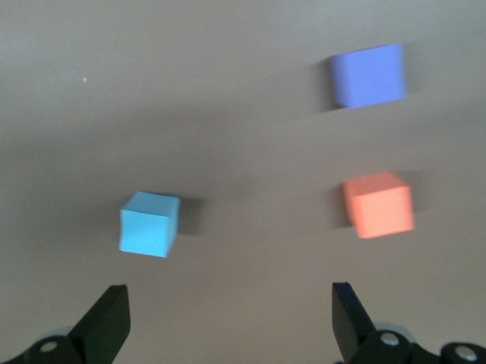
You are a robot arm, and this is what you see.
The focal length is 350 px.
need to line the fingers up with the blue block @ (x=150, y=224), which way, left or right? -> left
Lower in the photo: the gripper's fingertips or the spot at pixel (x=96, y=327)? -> the spot at pixel (x=96, y=327)
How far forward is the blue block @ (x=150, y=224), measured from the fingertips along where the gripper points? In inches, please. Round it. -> about 11 inches
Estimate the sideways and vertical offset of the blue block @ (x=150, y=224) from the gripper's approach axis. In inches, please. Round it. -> left 5 inches, down 2 inches
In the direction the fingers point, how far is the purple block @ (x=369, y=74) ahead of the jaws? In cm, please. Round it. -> about 22 centimeters
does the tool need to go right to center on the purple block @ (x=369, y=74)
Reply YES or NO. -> YES
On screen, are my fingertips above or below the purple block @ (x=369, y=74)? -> below
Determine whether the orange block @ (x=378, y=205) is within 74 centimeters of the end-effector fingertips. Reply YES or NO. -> YES
